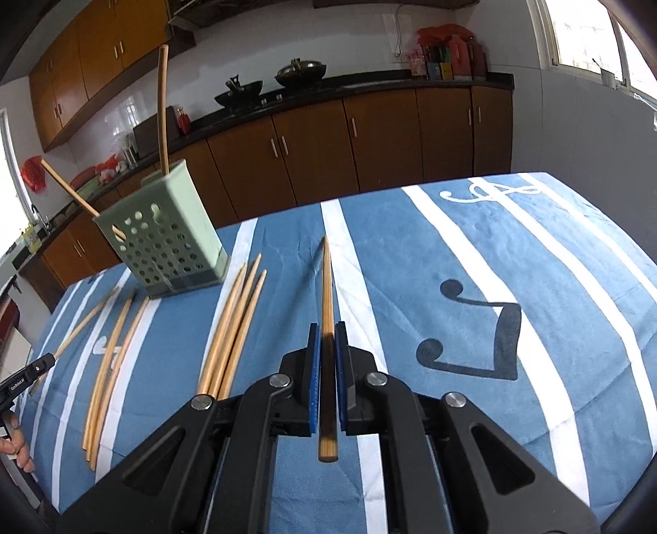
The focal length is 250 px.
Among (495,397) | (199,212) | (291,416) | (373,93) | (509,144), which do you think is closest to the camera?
(291,416)

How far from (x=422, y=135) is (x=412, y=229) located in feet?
4.114

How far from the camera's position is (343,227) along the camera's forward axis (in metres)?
0.319

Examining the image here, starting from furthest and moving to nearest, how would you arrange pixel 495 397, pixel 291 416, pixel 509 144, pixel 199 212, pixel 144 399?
pixel 509 144 → pixel 199 212 → pixel 144 399 → pixel 495 397 → pixel 291 416

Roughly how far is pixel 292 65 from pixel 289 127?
42.9 centimetres

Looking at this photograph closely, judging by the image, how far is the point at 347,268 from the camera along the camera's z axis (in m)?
0.260

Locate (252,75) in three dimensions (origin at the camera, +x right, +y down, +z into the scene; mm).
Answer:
(-532, -1338, 1347)

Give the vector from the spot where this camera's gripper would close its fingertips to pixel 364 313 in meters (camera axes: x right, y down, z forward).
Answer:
(0.030, 0.003, 0.083)

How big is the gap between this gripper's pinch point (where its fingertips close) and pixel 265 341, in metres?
0.101

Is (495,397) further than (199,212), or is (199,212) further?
(199,212)

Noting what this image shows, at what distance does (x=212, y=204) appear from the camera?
1.378 meters

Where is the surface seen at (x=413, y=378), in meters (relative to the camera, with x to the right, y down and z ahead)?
(0.060, 0.078, 0.158)

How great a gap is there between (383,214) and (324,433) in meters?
0.292

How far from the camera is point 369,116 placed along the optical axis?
1.159 m

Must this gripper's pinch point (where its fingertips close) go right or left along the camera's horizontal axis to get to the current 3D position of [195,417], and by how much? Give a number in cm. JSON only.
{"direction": "left", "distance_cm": 4.0}

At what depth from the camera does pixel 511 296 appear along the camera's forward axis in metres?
0.185

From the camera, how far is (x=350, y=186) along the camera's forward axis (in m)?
1.421

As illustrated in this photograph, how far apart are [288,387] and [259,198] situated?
1.448 m

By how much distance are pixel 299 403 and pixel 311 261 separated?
8.38 inches

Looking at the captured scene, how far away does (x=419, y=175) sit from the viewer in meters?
1.398

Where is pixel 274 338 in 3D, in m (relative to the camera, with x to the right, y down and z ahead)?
(-0.046, 0.062, 0.209)

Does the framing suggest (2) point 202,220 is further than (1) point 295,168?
No

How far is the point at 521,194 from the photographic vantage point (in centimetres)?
31.2

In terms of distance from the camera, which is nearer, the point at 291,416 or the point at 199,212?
the point at 291,416

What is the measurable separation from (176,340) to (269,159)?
1236 mm

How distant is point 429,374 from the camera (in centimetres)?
15.7

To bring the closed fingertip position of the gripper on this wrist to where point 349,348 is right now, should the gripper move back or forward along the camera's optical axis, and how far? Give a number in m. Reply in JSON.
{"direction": "back", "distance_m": 0.031}
